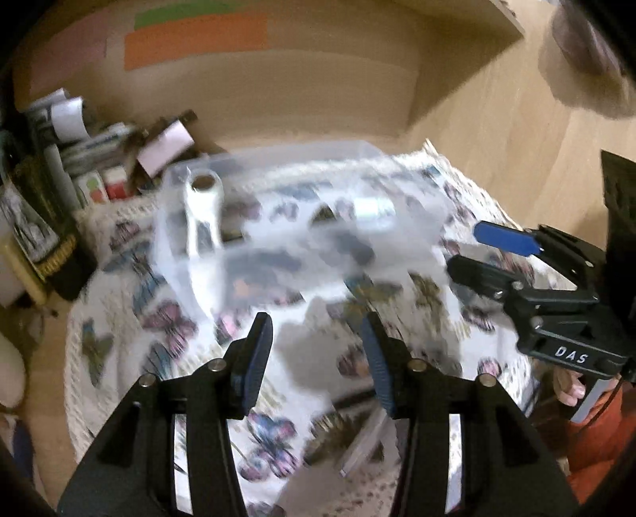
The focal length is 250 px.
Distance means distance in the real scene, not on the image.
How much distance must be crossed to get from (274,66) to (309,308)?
34.0 centimetres

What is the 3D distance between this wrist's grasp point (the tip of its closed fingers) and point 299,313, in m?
0.07

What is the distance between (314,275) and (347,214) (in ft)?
0.42

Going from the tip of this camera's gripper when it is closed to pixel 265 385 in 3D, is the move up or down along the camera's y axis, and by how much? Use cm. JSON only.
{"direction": "down", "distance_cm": 5.5}

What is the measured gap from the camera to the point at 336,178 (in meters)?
0.36

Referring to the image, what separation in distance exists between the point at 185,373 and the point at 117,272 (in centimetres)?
13.7

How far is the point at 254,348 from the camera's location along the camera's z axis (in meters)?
0.09

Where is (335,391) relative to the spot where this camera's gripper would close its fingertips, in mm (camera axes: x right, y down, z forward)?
(12, 60, 23)

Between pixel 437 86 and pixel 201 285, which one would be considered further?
pixel 437 86

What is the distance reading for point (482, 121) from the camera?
0.30 metres

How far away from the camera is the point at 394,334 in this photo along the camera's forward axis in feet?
0.63

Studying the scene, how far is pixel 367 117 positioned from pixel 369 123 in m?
0.01

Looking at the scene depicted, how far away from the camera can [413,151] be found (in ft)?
1.51

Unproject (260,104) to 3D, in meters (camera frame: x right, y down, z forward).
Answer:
(-0.089, -0.234, 0.317)

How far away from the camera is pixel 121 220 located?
0.22m

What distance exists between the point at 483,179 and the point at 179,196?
0.46 m

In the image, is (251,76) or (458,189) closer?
(251,76)

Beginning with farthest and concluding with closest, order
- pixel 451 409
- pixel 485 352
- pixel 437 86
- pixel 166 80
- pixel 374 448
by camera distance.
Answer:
pixel 437 86 → pixel 166 80 → pixel 485 352 → pixel 374 448 → pixel 451 409

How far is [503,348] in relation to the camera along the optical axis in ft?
0.58

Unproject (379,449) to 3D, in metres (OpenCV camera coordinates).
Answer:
(0.041, 0.128, 0.122)

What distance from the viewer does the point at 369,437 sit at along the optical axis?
121 mm

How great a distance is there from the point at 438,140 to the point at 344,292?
381 millimetres

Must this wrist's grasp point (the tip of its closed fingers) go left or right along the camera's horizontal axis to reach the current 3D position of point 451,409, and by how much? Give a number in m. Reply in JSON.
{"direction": "right", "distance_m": 0.043}

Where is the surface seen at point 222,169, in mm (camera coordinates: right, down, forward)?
(-110, -101, 254)

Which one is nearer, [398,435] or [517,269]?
[398,435]

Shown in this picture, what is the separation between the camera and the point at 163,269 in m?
0.12

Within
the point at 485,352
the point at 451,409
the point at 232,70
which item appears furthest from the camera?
the point at 232,70
